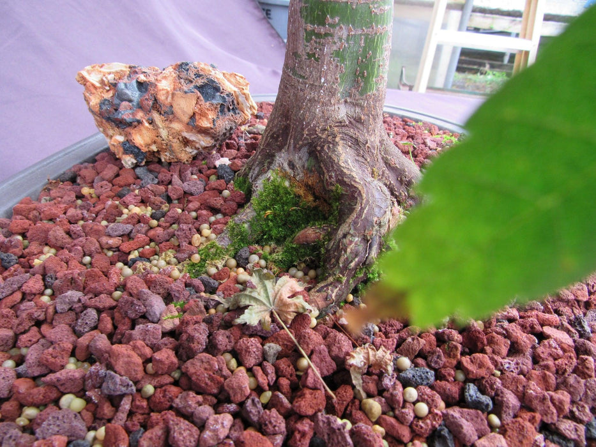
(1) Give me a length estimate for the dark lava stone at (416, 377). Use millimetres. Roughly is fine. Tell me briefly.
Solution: Probably 13 millimetres.
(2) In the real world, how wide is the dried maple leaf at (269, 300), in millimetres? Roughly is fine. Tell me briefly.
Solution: Probably around 27 millimetres.
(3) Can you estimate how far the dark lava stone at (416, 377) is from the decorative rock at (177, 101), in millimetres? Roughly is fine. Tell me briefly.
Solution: Roughly 181 millimetres.
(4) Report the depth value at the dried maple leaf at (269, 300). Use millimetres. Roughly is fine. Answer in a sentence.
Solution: It's 206 millimetres away.
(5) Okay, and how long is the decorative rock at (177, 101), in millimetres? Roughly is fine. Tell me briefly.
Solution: Estimated 88 millimetres.
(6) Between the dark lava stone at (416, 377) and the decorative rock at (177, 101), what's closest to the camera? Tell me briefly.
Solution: Looks like the dark lava stone.
